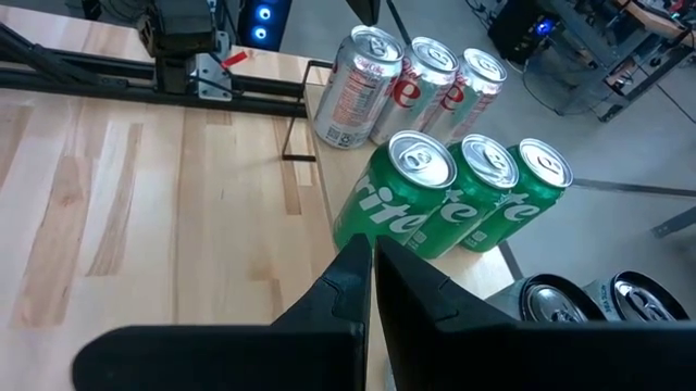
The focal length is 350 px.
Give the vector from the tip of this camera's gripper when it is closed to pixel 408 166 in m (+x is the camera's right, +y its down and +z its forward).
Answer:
(0.033, -0.036, 0.138)

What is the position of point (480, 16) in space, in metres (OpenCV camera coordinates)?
(1.342, -1.740, 3.493)

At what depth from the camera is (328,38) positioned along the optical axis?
233.8 cm

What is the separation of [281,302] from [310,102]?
0.250 meters

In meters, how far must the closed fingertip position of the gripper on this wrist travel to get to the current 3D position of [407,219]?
0.155

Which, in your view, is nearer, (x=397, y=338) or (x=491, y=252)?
(x=397, y=338)

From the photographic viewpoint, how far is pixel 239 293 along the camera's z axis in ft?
1.380

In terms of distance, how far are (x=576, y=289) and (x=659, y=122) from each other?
4.396 metres

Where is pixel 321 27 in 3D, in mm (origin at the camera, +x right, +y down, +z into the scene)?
(-164, -1112, 2390)

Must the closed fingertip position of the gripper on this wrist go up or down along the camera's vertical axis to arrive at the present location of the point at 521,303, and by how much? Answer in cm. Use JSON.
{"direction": "down", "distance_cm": 3.7}

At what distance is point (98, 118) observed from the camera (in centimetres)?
49.8

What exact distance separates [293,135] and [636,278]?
0.499m

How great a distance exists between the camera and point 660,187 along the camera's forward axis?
2.653m

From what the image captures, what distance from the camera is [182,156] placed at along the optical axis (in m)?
0.506

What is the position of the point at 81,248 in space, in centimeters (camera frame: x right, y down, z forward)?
(-29.7, 6.4, 39.3)

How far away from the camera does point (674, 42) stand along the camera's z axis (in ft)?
7.748

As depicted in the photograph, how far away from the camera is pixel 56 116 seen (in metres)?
0.477

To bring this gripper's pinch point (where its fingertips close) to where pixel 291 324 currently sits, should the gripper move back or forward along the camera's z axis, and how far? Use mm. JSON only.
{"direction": "back", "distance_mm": 53}

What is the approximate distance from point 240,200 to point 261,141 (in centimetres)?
12.1

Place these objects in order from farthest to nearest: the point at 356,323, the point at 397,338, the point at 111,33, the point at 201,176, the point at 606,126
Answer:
1. the point at 606,126
2. the point at 111,33
3. the point at 201,176
4. the point at 397,338
5. the point at 356,323

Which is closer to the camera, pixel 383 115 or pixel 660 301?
pixel 660 301

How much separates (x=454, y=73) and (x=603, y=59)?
116.03 inches

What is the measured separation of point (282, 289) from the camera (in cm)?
44.0

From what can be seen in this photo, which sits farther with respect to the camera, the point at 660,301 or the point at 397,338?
the point at 660,301

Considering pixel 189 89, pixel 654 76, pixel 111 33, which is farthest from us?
pixel 654 76

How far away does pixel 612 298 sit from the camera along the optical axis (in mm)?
189

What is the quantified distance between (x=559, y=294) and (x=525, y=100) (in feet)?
9.905
